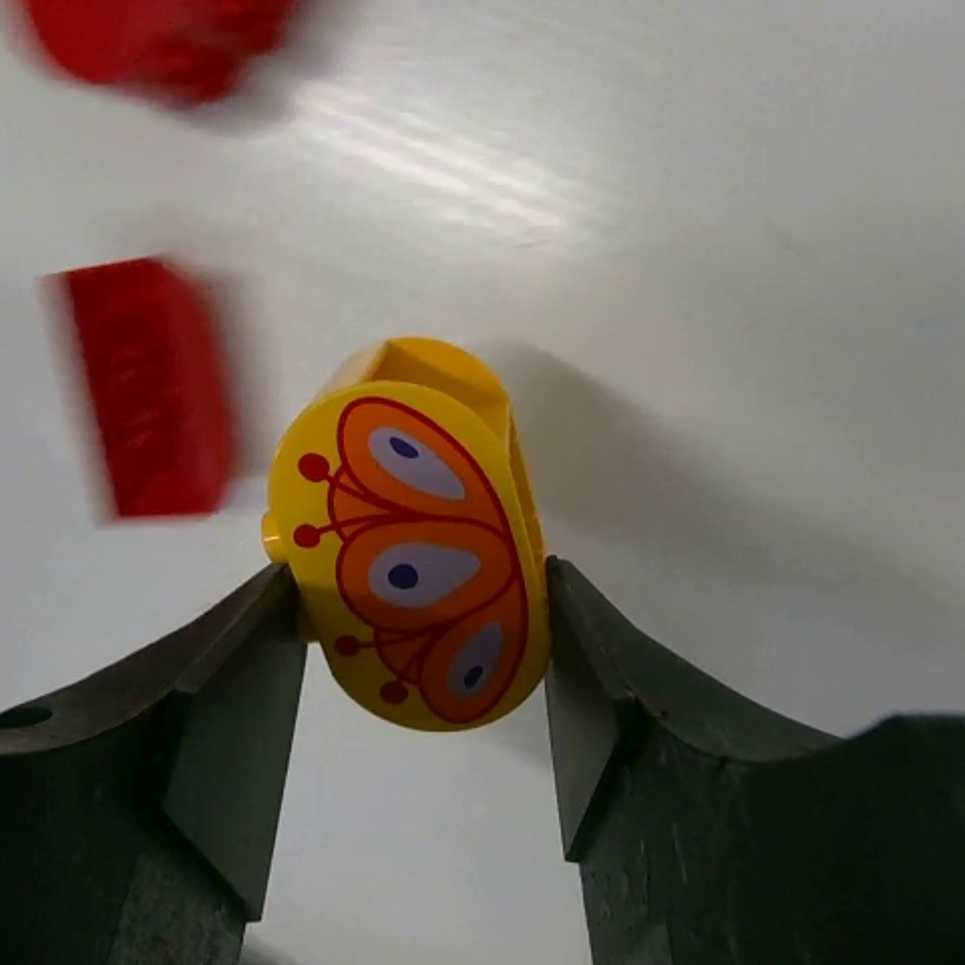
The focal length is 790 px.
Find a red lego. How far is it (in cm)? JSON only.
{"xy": [143, 320], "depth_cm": 18.5}
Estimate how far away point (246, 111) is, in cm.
18.7
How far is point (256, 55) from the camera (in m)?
0.182
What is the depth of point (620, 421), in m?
0.184
